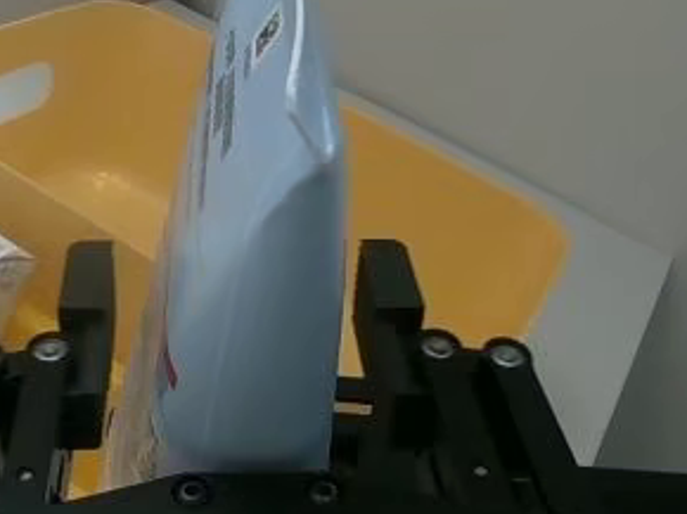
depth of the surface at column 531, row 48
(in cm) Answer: roughly 70.4 cm
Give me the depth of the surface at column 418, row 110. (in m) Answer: roughly 0.763 m
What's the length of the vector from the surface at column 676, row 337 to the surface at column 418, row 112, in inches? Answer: roughly 10.1 in
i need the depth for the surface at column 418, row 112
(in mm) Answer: roughly 765 mm
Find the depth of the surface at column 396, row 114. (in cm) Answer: roughly 76.6 cm
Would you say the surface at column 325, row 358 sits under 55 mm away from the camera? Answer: no
